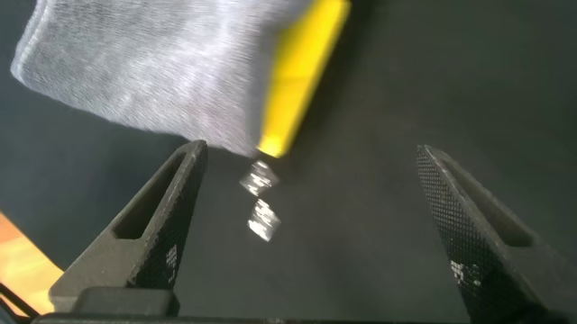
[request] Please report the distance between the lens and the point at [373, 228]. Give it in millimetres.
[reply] around 223mm
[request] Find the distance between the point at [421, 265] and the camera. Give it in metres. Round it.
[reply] around 0.21m
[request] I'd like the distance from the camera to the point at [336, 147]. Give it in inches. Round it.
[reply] around 9in
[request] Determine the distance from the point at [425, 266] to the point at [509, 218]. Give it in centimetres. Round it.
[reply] around 15cm
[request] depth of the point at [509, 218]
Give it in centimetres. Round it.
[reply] around 8cm
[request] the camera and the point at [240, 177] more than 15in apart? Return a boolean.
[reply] false
